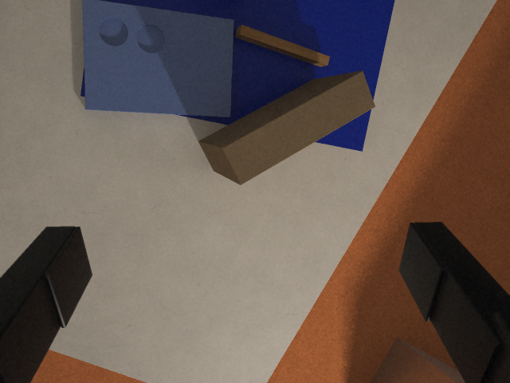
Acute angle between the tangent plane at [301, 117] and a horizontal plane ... 0°
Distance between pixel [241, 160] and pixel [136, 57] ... 18 centimeters
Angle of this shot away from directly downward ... 23°
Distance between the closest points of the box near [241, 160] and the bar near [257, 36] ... 2 centimeters
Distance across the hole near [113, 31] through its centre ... 3 centimeters
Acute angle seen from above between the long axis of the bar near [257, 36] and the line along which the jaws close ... 14°
